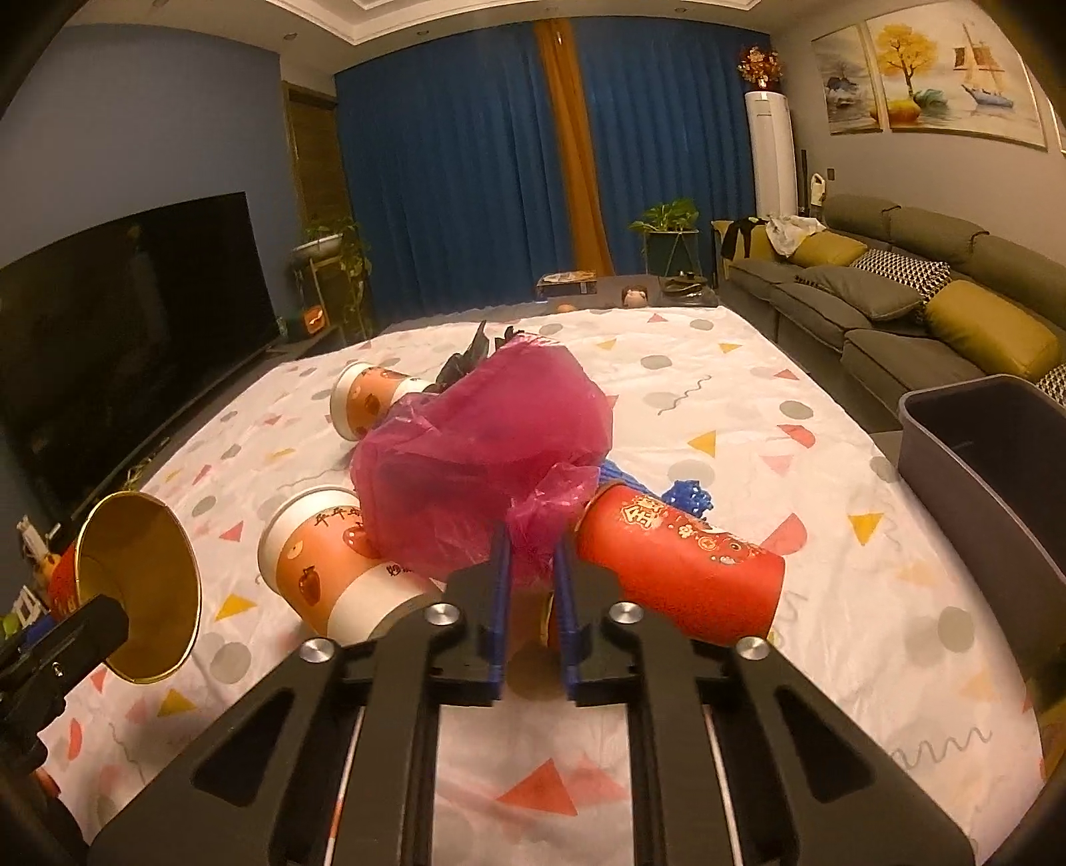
Q: Locate the red cup located at column 679, row 566 first; is the pink plastic bag located at column 512, row 446 on its left or right side in the image?
A: left
Q: Taking the white-and-orange cup located at column 320, row 560 as the fixed target, in which direction, right or left, must the red cup located at column 679, row 566 travel within the frame?
A: left
Q: Is the pink plastic bag located at column 512, row 446 less broad than 10 cm?
A: Yes
